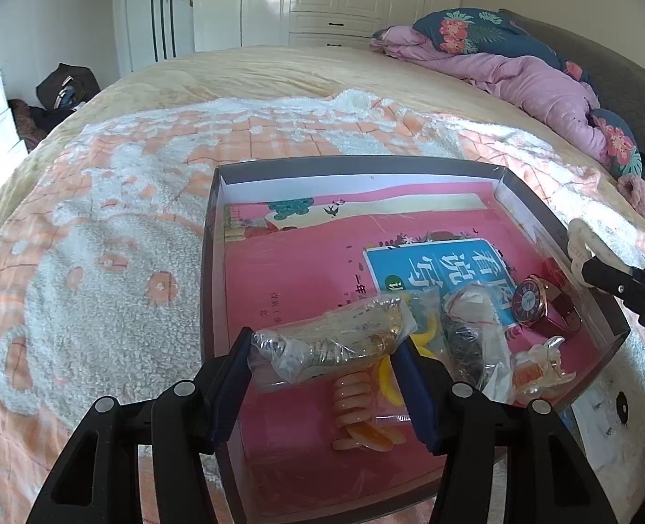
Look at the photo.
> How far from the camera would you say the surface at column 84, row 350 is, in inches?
5.1
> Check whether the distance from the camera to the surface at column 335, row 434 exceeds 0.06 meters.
yes
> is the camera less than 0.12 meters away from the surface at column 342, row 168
no
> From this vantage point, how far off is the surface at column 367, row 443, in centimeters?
10.7
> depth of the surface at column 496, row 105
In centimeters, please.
73.3
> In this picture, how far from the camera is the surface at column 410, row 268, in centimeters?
19.3
